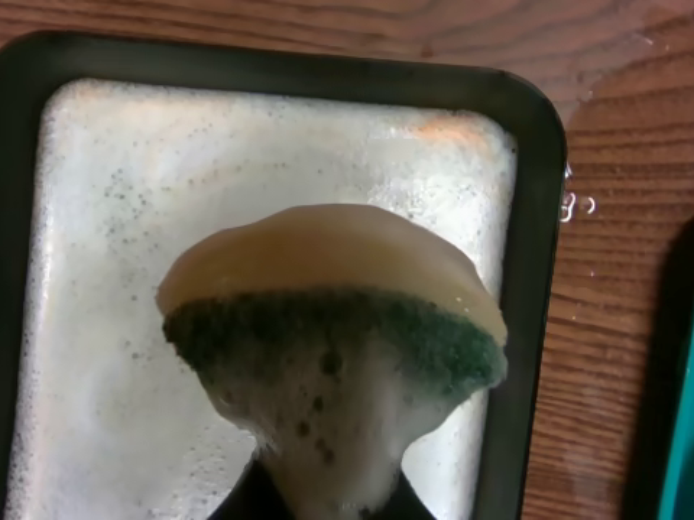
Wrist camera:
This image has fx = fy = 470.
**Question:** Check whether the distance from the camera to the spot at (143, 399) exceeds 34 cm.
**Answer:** no

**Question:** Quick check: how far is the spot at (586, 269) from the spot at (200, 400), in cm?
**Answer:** 15.5

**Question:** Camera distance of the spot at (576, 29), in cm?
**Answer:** 18.4

